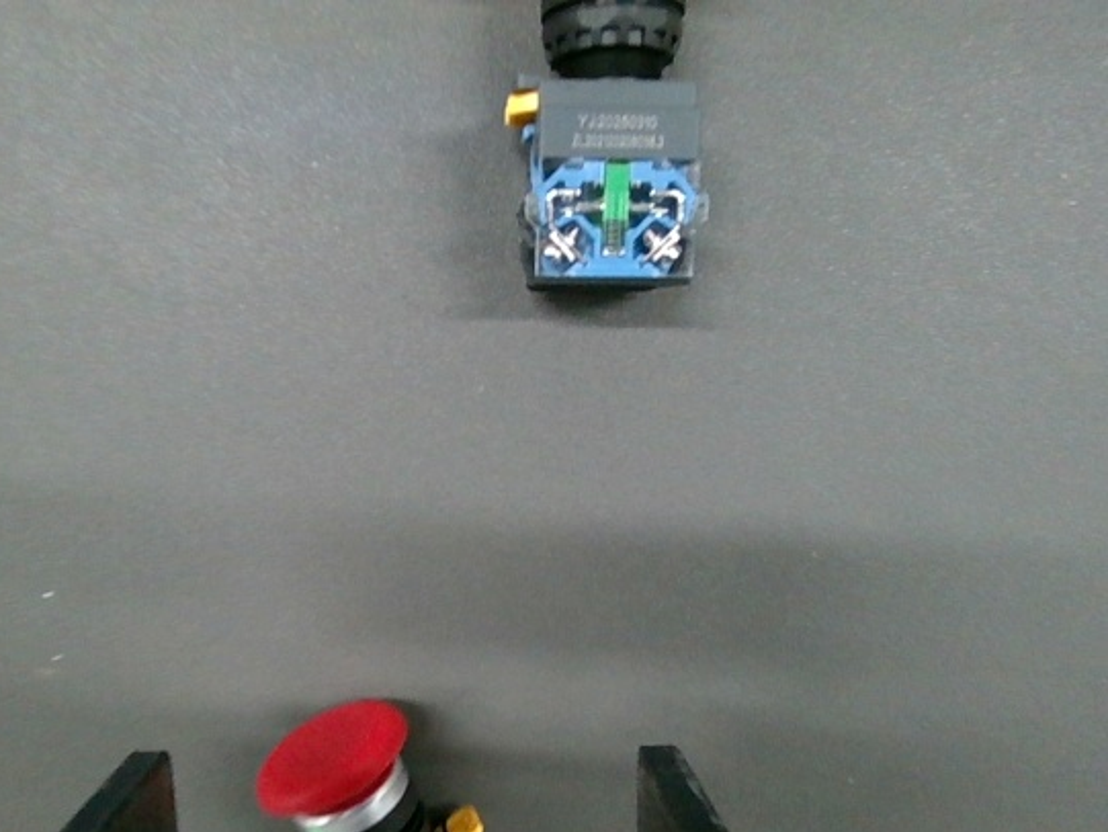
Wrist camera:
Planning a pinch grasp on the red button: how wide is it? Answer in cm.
3.9 centimetres
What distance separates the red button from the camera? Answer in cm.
18.8 centimetres
